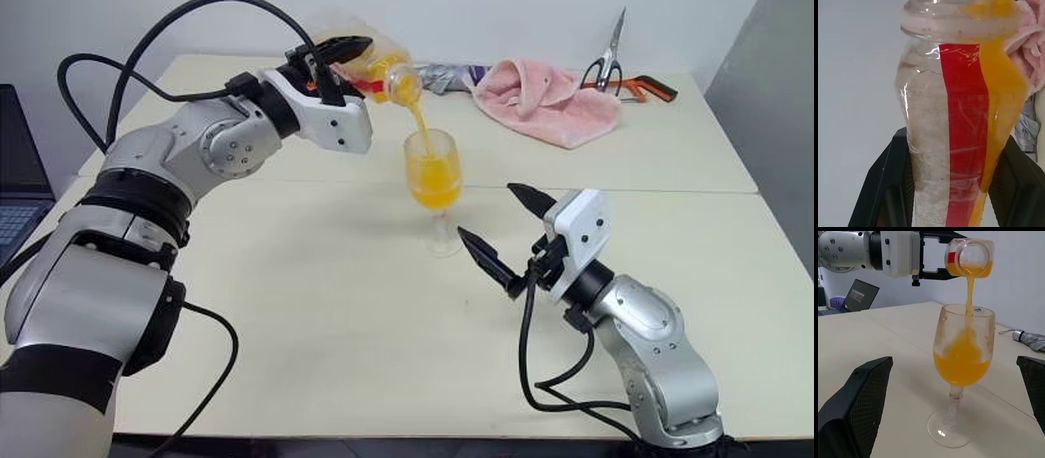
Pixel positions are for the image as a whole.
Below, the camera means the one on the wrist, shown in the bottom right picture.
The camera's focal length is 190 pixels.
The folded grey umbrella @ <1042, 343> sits 52.2 centimetres from the camera.
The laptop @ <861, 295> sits 115.0 centimetres from the camera.
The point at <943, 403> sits 31.3 centimetres from the camera.
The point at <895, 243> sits 20.4 centimetres from the camera.
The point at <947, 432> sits 26.1 centimetres from the camera.
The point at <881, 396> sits 8.5 centimetres from the camera.
